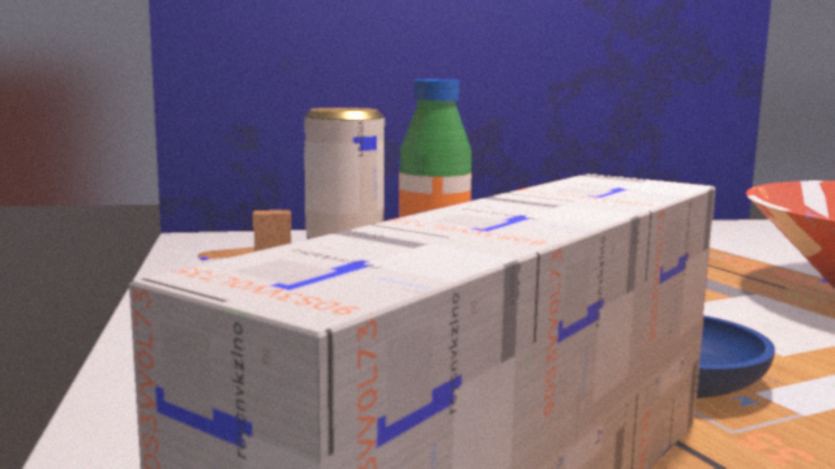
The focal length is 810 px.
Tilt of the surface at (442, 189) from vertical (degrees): 0
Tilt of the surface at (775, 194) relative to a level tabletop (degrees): 46
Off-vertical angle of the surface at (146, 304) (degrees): 0
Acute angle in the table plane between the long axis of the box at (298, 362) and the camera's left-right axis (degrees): 54
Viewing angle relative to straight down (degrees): 78
